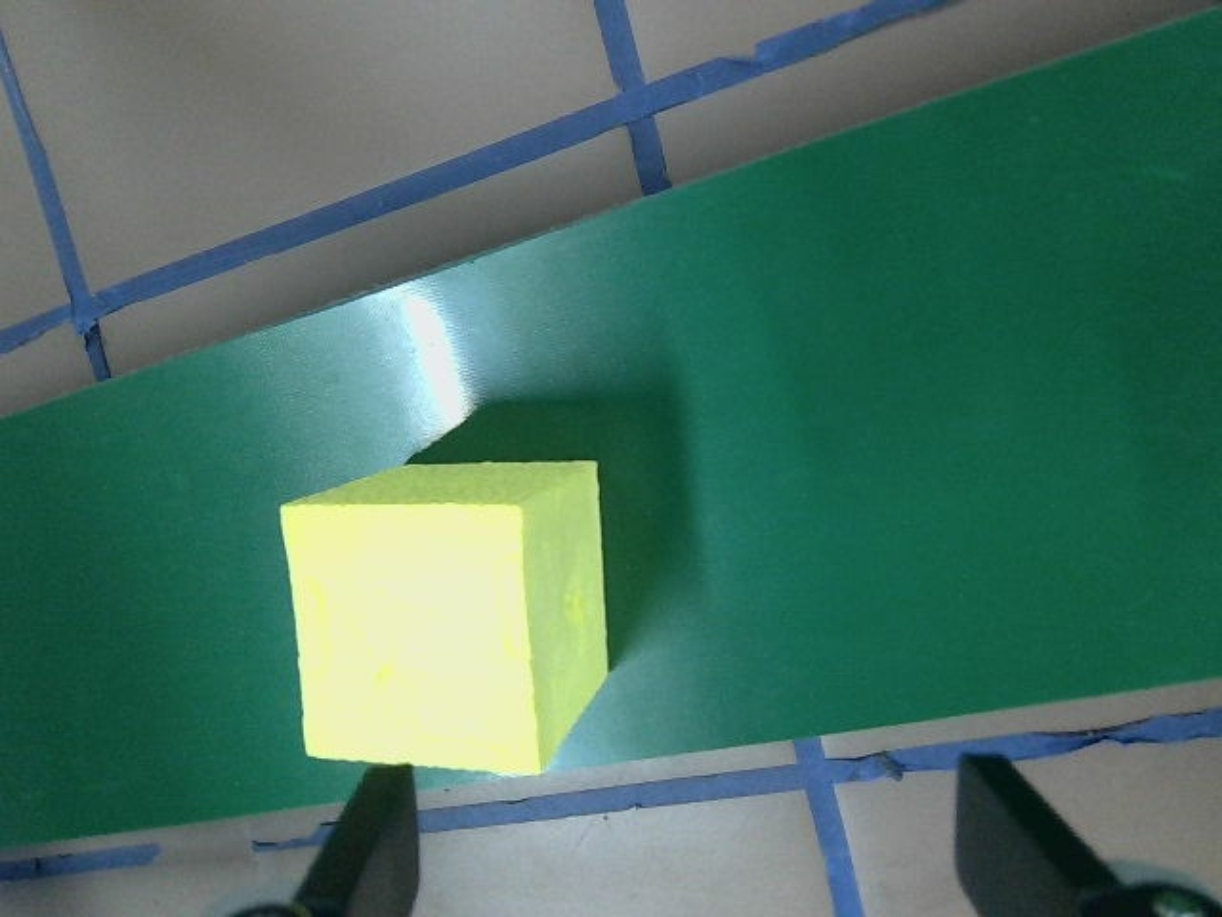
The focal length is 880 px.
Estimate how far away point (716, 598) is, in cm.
24.1
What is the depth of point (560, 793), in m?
0.346
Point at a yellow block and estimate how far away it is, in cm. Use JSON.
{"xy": [447, 581], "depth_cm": 18.6}
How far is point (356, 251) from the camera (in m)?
0.326
